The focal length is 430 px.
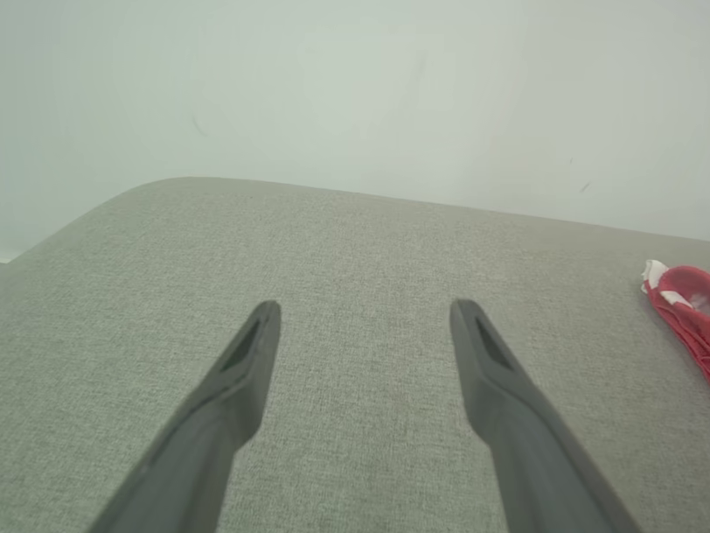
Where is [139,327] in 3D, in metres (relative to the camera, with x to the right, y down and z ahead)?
(-0.136, 0.039, 0.263)

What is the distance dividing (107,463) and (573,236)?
429mm

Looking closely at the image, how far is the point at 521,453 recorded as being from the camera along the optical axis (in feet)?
0.220

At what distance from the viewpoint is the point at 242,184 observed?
0.510 m

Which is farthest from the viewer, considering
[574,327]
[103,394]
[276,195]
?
[276,195]

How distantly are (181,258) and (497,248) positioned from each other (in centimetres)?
26.8

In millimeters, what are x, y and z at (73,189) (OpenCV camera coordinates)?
(-473, -129, 714)

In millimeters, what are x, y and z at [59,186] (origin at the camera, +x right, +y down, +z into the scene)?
(-497, -134, 714)

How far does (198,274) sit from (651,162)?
637 mm

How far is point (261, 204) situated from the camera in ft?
1.441

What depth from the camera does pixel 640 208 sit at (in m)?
0.636

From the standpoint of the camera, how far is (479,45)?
0.568m

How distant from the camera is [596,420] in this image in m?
0.220

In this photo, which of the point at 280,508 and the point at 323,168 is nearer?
the point at 280,508

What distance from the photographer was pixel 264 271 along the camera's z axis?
32.0 centimetres

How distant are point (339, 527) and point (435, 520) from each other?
0.139 ft

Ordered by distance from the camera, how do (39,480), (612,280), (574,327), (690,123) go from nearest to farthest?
(39,480) < (574,327) < (612,280) < (690,123)

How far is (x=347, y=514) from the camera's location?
17.8 centimetres

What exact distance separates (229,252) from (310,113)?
351 mm

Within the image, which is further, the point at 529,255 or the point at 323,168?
the point at 323,168

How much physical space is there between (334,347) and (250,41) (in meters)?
0.507

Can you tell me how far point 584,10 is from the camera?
0.537m

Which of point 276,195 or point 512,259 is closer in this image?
point 512,259
